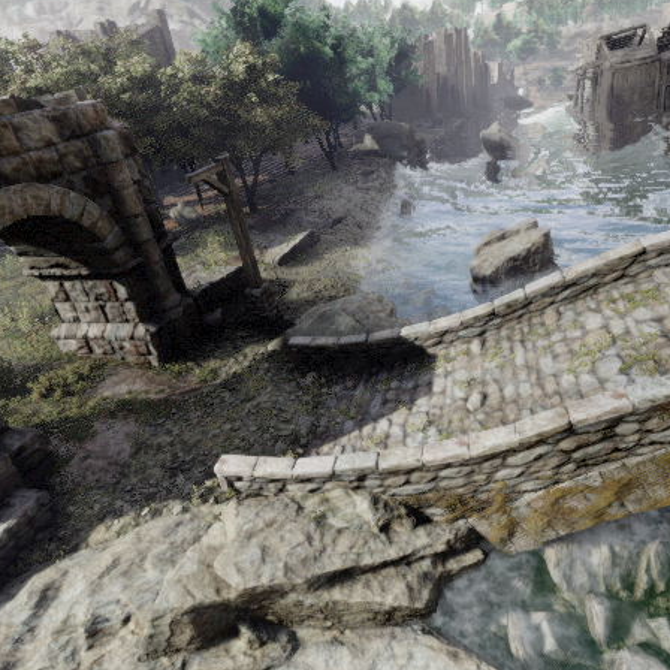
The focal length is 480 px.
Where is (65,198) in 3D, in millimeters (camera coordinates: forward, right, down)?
(9923, -5406, -2796)

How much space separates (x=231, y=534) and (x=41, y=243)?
8318mm

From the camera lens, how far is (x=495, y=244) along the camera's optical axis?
17321 mm

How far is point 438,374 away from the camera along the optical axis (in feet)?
31.9

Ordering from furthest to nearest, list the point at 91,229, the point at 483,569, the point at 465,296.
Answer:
the point at 465,296
the point at 91,229
the point at 483,569

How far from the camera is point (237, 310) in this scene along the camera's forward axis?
15.3 meters

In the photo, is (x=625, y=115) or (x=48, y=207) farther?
(x=625, y=115)

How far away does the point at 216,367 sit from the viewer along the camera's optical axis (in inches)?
494

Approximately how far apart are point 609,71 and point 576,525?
62.6 meters

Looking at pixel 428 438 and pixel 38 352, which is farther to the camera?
pixel 38 352

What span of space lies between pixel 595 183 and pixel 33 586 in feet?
119

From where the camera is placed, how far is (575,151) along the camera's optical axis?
141ft

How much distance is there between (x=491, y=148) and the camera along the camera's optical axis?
40732 millimetres

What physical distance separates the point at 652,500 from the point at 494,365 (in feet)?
11.2

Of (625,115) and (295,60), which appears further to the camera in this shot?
(625,115)

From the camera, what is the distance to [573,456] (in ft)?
20.8

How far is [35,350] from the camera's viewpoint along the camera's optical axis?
1340 centimetres

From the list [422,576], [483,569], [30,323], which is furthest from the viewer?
[30,323]

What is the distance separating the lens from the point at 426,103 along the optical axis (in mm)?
69117

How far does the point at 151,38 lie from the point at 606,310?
45.1 m

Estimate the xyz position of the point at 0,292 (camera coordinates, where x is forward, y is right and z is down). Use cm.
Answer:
(1890, -1245, -168)

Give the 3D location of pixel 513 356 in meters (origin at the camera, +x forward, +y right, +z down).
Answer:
(8.81, 3.37, 0.39)

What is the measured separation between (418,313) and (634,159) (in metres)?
31.7
